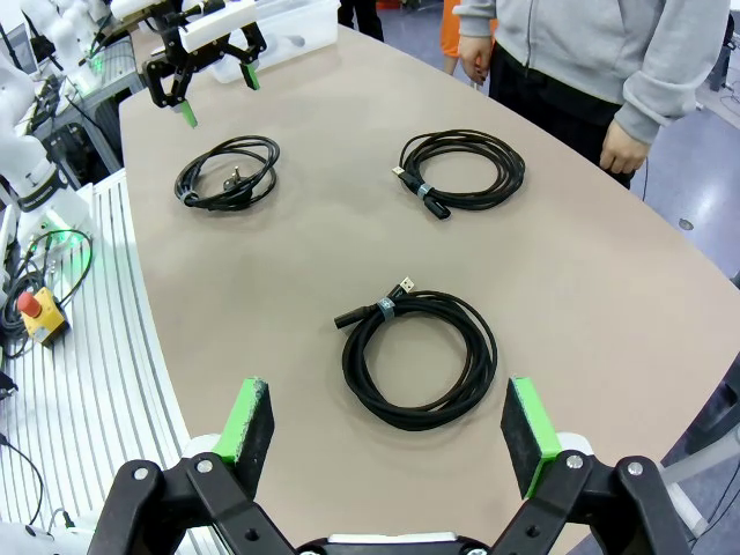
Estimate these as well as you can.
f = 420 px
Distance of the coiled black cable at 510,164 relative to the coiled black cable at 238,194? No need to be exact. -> ~14 inches
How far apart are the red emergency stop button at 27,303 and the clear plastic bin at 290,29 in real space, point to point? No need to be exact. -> ~29 inches
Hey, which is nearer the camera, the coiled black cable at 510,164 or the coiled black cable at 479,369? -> the coiled black cable at 479,369
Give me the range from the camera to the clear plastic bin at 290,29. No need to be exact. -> ~29 inches
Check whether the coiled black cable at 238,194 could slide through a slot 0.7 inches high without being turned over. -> no
